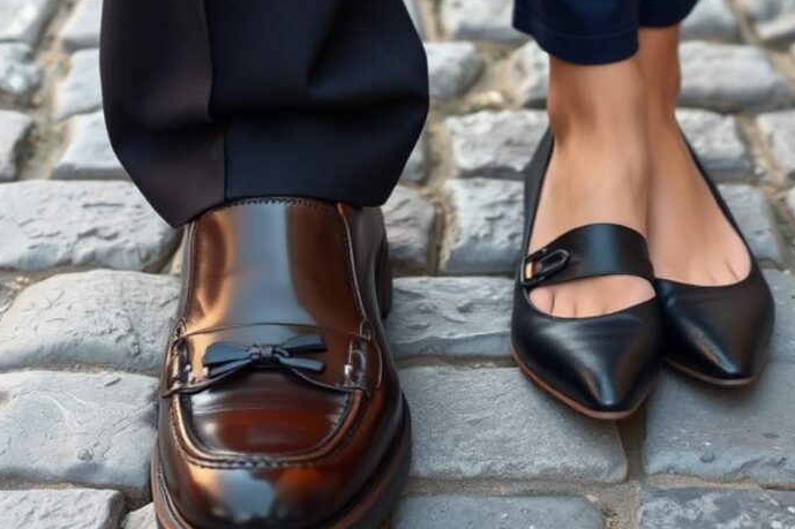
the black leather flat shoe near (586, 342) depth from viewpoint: 111.4 centimeters
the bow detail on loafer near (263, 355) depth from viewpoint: 104.6 centimeters
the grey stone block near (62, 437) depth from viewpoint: 109.1 centimeters
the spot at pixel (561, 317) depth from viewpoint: 114.0 centimeters
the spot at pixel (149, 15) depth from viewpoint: 109.1 centimeters
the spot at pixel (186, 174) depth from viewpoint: 112.7 centimeters
